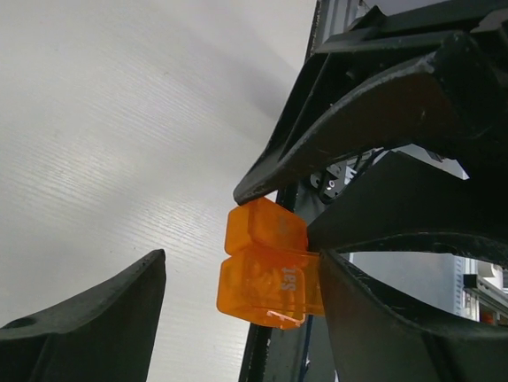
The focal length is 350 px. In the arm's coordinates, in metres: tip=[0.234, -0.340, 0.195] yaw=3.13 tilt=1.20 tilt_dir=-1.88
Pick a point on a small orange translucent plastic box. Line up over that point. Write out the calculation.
Small orange translucent plastic box: pixel (270, 288)
Going straight down, the gripper lands at: (233, 257)
Gap right in the image ≈ 0.016 m
Gap up in the image ≈ -0.014 m
Image right, in the arm's axes = (cos(yaw), sin(yaw)) = (cos(3.13), sin(3.13)) = (-1.000, 0.012)
Image up, in the arm's axes = (-sin(yaw), cos(yaw)) = (-0.012, -1.000)
Move = gap right · image right + gap up · image up = 0.016 · (-1.000, 0.012) + (-0.014) · (-0.012, -1.000) = (-0.016, 0.014) m
Target = tip + move = (0.234, -0.340) + (-0.016, 0.014) = (0.218, -0.326) m
Length of the move = √((-0.016)² + 0.014²) = 0.021 m
Lined up already (within 0.02 m)? 0.021 ≥ 0.02, so no
